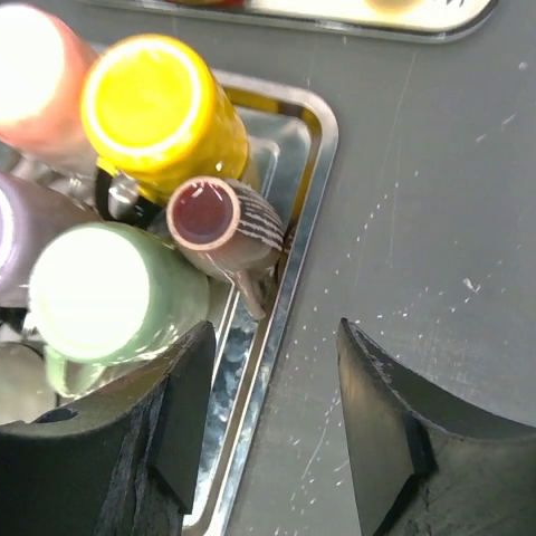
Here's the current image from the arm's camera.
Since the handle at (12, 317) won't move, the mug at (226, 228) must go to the left in the image to meet it.
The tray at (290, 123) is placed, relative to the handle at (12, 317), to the right in this shot.
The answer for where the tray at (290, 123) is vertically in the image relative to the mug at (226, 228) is up.
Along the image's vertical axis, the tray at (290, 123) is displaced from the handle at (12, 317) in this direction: up.
